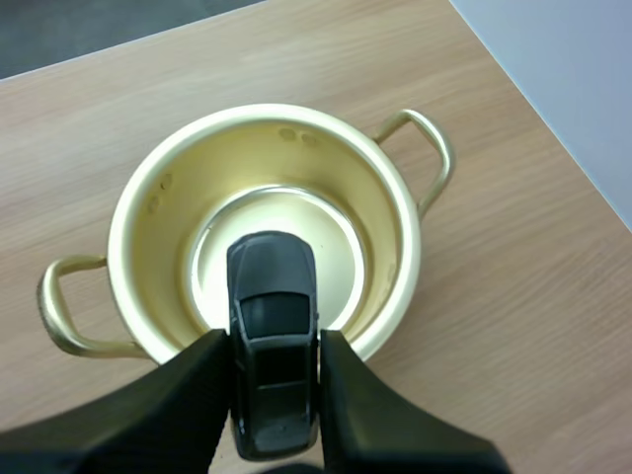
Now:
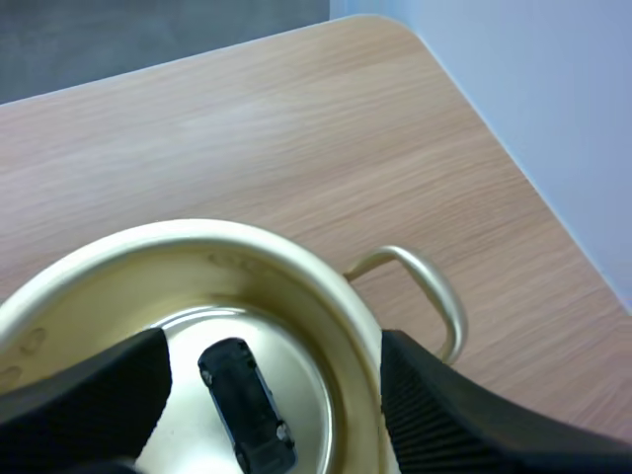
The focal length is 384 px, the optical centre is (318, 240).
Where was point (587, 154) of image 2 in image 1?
[566, 64]
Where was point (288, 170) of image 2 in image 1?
[327, 91]
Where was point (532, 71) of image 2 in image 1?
out of view
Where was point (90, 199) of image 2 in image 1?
[177, 115]
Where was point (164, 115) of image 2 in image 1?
[228, 52]
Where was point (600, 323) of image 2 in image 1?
[577, 202]
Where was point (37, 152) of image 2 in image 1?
[135, 82]
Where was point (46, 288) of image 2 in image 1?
[177, 142]
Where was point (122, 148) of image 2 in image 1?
[198, 78]
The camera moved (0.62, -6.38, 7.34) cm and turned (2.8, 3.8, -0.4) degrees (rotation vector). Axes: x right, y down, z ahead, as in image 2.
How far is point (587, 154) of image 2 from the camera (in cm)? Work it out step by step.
Same point in image 1: (566, 64)
Lens distortion: small
Corrected for the turn = (566, 64) rotated by (-2.8, -3.8, 0.4) degrees = (528, 94)
Disparity in y = 94 - 154 = -60 px
Pixels from centre = 94 - 240 = -146 px
Depth = (focal length * move down - pixels from centre * move ahead) / disparity = (384 * (-6.38) - (-146) * 7.34) / (-60) = (-2449.92 - (-1071.64)) / (-60) = -1378.28 / (-60) = 23.0 cm
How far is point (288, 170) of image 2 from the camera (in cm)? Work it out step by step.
Same point in image 1: (327, 91)
Lens distortion: small
Corrected for the turn = (327, 91) rotated by (-2.8, -3.8, 0.4) degrees = (303, 112)
Disparity in y = 112 - 170 = -58 px
Pixels from centre = 112 - 240 = -128 px
Depth = (focal length * move down - pixels from centre * move ahead) / disparity = (384 * (-6.38) - (-128) * 7.34) / (-58) = (-2449.92 - (-939.52)) / (-58) = -1510.4 / (-58) = 26.0 cm
